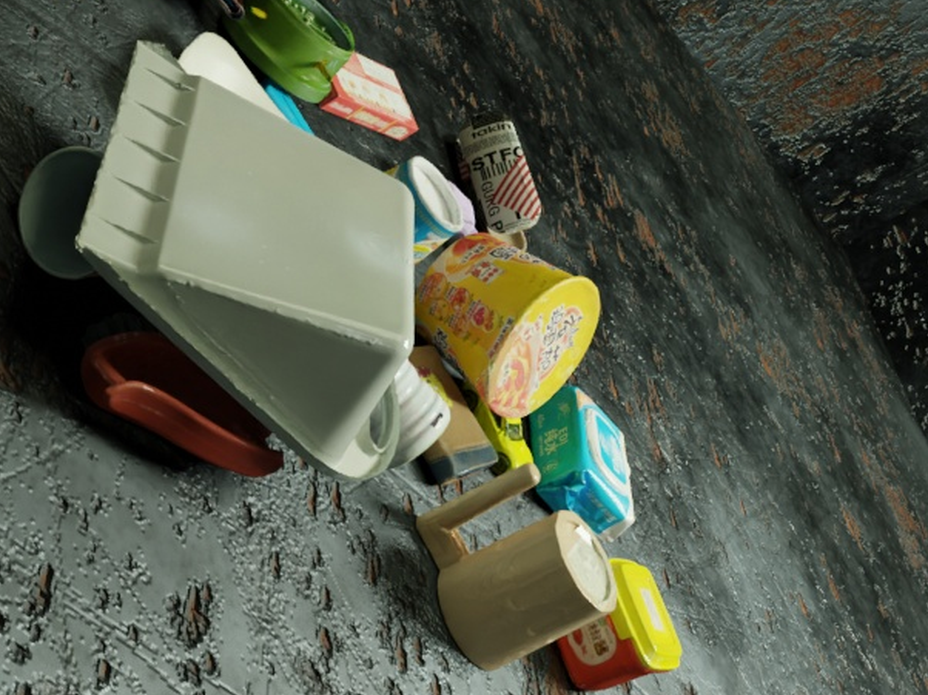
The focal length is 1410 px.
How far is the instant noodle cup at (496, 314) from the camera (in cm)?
120.1
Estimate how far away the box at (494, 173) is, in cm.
152.8
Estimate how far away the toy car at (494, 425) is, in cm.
123.1
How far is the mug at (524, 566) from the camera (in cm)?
102.7
